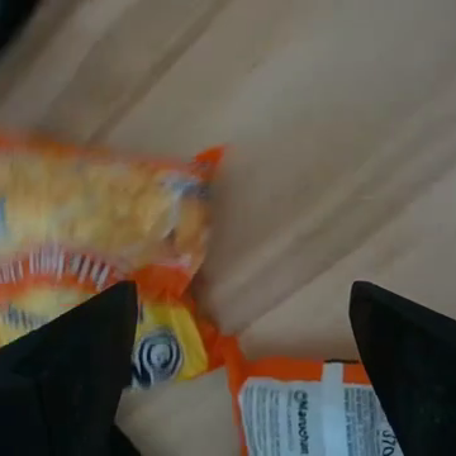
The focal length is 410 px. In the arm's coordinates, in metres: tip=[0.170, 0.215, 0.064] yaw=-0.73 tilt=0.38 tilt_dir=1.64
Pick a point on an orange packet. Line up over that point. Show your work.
Orange packet: pixel (93, 222)
Where the gripper would land: (285, 259)
Error right in the image ≈ -0.074 m
Error up in the image ≈ 0.018 m
Image right, in the arm's axes = (cos(yaw), sin(yaw)) = (cos(-0.73), sin(-0.73)) = (0.745, -0.667)
Image up, in the arm's axes = (-sin(yaw), cos(yaw)) = (0.667, 0.745)
Move = error right × image right + error up × image up = -0.074 × (0.745, -0.667) + 0.018 × (0.667, 0.745) = (-0.043, 0.063) m
Goal = tip + move = (0.170, 0.215) + (-0.043, 0.063) = (0.127, 0.278) m
Length of the move = √((-0.043)² + 0.063²) = 0.076 m
Lined up to begin with (within 0.02 m)? 0.076 ≥ 0.02, so no
